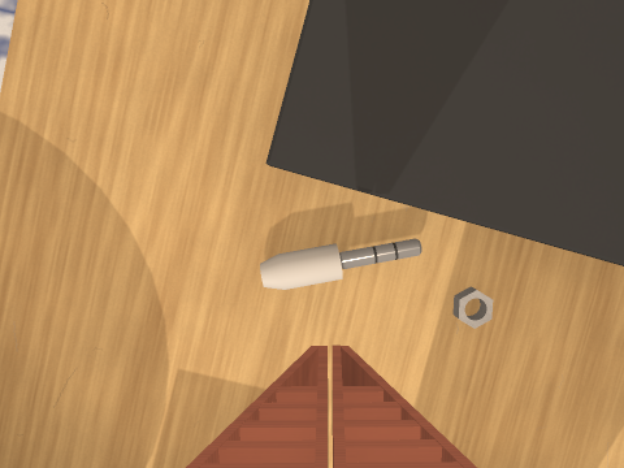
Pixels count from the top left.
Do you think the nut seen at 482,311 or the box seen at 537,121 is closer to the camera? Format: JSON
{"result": "box"}
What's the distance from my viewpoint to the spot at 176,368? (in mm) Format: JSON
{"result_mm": 205}
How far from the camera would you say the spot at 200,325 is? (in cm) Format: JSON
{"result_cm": 20.4}
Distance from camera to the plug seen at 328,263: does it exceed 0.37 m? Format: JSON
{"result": false}
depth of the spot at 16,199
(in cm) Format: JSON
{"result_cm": 19.5}
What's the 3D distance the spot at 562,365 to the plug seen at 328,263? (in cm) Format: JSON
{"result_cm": 10.5}
